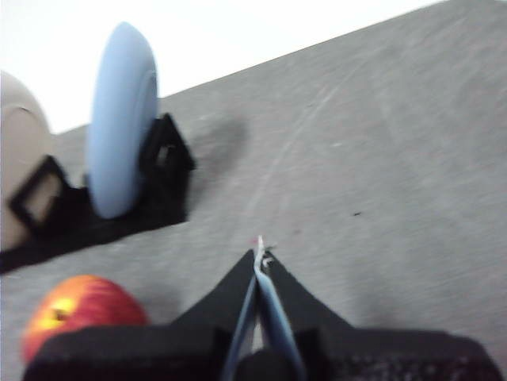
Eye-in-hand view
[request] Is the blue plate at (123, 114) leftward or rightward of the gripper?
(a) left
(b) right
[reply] (a)
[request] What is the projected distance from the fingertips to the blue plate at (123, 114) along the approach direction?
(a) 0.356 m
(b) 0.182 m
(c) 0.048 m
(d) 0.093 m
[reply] (b)
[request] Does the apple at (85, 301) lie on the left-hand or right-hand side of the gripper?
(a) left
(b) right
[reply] (a)
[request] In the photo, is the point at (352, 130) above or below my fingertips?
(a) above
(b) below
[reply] (a)
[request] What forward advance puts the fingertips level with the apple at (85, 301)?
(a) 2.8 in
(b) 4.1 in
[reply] (a)
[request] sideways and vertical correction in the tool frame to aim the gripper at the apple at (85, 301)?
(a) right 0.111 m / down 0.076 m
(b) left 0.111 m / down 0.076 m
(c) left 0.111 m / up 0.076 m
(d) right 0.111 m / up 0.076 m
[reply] (b)
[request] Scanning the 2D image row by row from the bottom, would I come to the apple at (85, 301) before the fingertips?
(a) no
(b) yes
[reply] (b)
